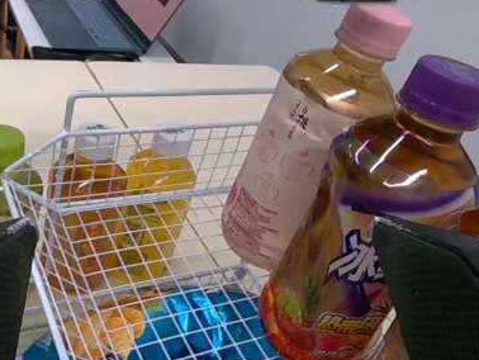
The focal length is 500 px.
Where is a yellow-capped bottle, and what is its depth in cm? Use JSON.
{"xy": [160, 169], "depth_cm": 41.4}
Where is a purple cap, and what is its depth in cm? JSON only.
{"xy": [447, 90], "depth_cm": 18.9}
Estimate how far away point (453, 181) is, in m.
0.202
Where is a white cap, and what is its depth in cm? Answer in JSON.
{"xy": [171, 143], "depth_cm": 40.9}
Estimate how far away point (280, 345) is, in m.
0.269
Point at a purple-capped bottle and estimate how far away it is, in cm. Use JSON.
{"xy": [402, 165], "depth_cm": 20.2}
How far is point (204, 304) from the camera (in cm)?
34.3
